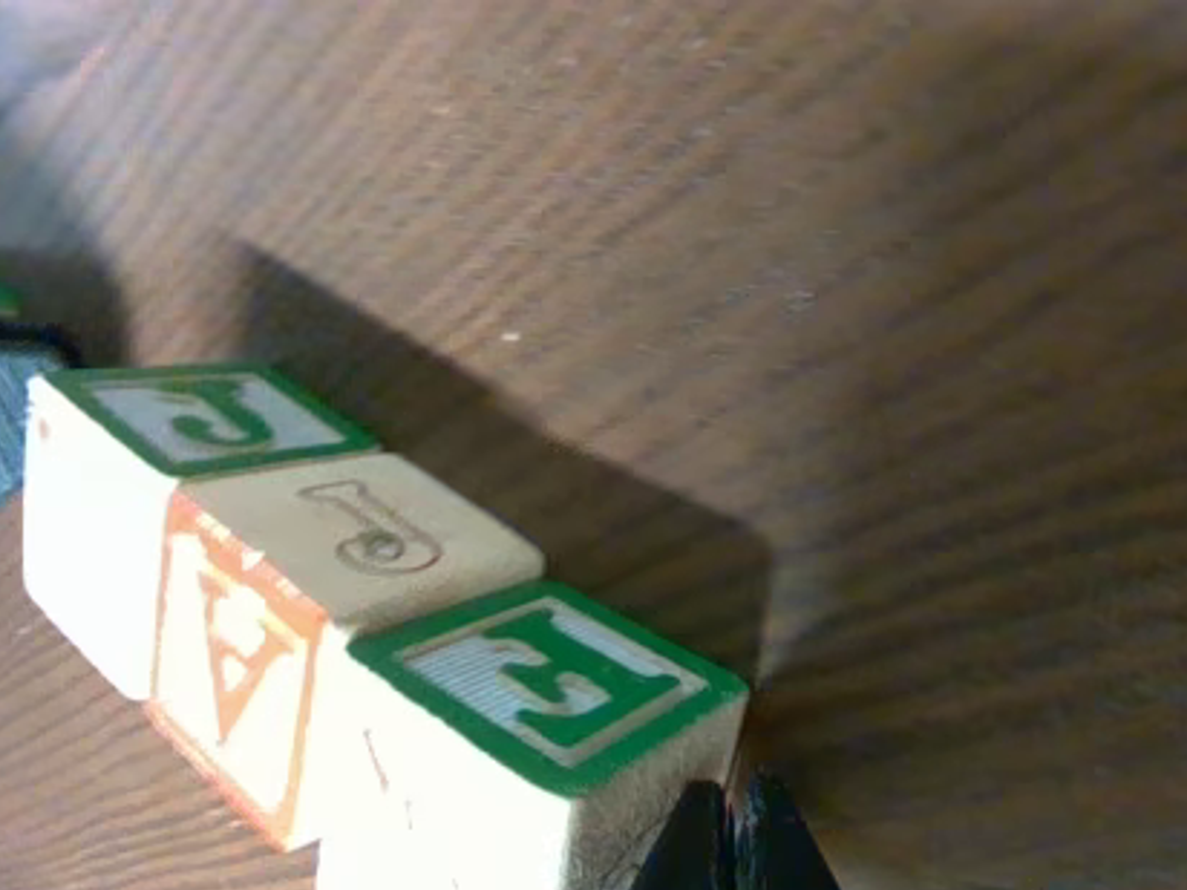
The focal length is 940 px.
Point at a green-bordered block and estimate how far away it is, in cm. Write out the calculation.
Position in the image: (133, 430)
Edge pixels: (36, 597), (248, 366)
Size in pixels = √((248 - 36)² + (597 - 366)²) = 314 px
Actual size ≈ 3.8 cm
Depth = focal length × actual size / size in pixels = 940 × 3.8 / 314 = 11.4 cm
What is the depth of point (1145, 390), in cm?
7.3
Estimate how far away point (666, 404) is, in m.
0.097
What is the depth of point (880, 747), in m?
0.091
